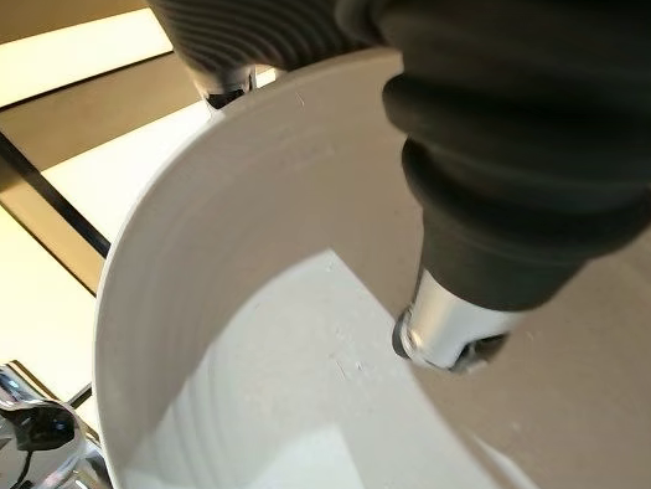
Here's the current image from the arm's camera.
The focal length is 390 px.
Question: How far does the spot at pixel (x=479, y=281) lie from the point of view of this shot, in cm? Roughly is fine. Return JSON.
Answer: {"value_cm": 7}

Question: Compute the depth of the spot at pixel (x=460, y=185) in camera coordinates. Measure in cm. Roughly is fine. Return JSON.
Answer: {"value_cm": 6}

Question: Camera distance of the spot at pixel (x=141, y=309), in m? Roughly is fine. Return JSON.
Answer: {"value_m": 0.13}

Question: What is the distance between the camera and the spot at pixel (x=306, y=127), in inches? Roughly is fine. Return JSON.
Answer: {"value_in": 4}

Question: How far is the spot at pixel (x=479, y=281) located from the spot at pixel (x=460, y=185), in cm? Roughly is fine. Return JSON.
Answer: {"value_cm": 2}

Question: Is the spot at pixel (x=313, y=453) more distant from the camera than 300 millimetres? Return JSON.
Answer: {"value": false}

